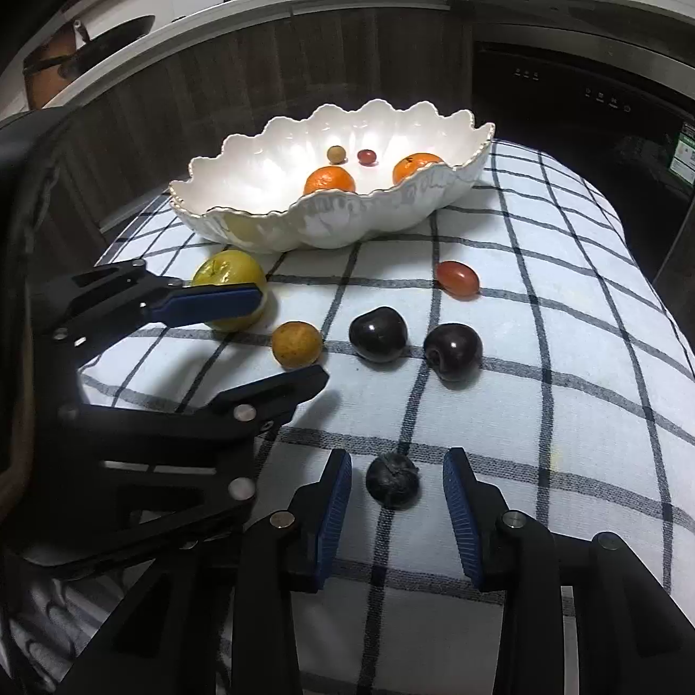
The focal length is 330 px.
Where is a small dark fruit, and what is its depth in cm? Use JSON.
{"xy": [392, 480], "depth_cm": 12.0}
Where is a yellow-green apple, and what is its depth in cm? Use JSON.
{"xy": [226, 272], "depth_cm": 15.7}
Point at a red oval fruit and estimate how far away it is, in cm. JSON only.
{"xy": [456, 278], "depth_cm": 18.2}
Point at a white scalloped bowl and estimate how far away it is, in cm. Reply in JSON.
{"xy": [219, 161], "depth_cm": 25.8}
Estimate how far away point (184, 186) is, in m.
0.212
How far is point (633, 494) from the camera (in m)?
0.108
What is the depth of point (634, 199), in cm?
35.7
